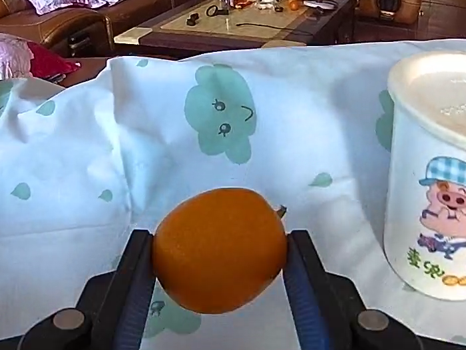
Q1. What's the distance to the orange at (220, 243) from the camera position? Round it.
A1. Approximately 11cm.

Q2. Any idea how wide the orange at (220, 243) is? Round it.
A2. Roughly 4cm.

